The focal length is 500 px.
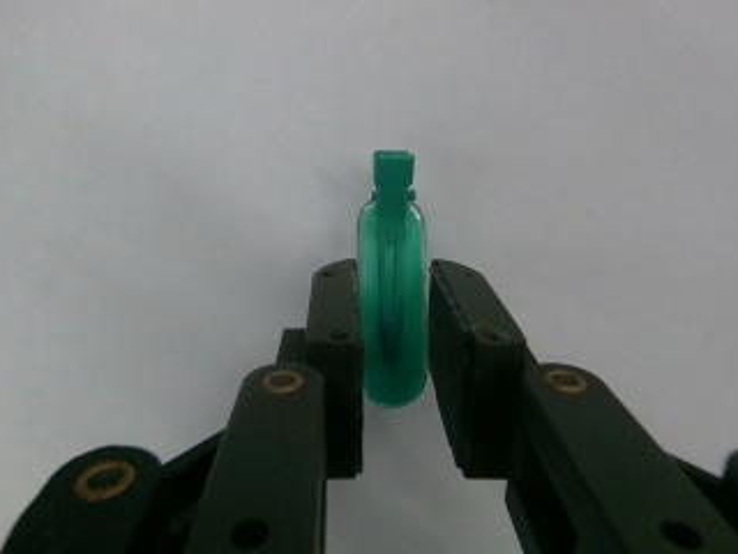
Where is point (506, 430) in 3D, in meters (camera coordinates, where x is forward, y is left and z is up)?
(0.079, -0.021, -0.024)

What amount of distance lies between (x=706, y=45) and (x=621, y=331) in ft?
0.236

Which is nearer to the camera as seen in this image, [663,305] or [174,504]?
[174,504]

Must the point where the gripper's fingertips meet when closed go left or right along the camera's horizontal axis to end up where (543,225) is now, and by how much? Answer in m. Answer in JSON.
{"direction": "right", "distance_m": 0.037}

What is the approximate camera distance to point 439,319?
0.092m

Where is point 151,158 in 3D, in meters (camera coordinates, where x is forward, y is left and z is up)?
(0.125, 0.055, 0.030)

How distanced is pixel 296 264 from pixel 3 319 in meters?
0.078

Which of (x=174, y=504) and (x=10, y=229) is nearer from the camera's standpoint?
(x=174, y=504)

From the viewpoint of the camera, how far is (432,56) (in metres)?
0.124

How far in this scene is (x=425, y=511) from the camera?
123 millimetres

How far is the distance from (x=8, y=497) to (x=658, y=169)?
0.183 metres

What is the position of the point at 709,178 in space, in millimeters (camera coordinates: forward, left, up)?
(122, -82, 24)

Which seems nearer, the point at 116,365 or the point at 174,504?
the point at 174,504

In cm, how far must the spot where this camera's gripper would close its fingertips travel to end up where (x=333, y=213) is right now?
2.9

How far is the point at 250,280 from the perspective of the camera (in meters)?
0.124

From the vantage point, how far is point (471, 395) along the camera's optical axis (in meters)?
0.077

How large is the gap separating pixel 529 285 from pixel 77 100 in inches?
4.85

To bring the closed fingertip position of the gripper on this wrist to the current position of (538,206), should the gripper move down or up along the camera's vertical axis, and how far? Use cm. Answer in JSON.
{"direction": "up", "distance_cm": 2.4}

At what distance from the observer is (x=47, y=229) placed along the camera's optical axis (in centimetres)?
12.6

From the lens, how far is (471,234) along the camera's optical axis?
123 millimetres

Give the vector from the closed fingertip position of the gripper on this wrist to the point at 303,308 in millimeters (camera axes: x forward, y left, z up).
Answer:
(12, 22, -1)

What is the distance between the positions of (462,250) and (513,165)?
0.024 m

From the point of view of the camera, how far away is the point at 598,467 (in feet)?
0.183

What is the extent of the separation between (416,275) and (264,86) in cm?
6.6

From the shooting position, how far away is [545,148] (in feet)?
0.404
